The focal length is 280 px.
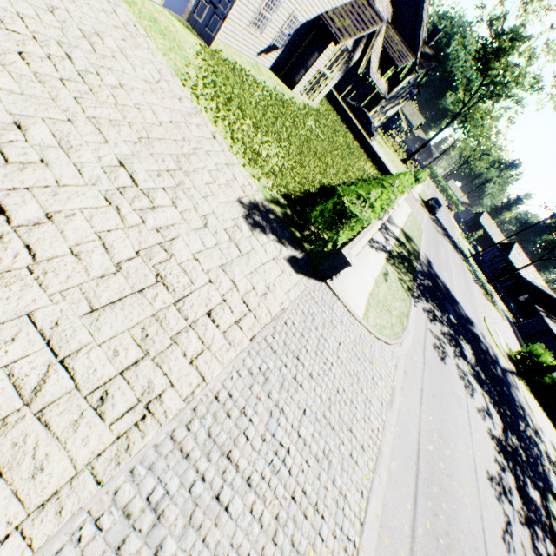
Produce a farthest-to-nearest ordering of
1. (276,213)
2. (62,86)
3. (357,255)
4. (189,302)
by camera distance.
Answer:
(357,255) > (276,213) > (62,86) > (189,302)

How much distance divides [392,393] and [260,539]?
15.9 ft

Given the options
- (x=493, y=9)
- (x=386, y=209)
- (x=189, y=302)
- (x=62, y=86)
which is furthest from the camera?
(x=493, y=9)

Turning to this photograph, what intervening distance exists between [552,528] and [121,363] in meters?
15.6

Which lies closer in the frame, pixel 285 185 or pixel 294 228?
pixel 294 228

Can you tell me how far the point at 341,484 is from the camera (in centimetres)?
441

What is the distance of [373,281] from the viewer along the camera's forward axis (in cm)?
973

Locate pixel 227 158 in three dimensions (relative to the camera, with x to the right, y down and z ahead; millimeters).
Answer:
(-1303, -3063, 7129)

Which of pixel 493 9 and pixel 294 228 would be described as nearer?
pixel 294 228

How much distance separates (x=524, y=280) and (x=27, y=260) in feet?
219

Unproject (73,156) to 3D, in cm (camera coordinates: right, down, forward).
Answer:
(-299, -177, 406)

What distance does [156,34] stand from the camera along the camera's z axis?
786 cm

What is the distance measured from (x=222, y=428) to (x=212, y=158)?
18.9ft

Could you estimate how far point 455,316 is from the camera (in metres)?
16.5

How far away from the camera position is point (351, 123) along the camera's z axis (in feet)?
77.0

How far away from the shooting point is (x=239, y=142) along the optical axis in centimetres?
806

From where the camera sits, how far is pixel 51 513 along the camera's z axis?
7.46ft

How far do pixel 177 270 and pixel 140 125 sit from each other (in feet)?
10.7

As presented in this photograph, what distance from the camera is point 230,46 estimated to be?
39.6 ft

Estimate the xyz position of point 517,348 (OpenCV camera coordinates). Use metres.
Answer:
(25.68, 7.60, 29.83)

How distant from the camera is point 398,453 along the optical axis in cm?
588

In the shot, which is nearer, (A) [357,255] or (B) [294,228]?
(B) [294,228]

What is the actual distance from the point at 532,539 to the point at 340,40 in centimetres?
2093
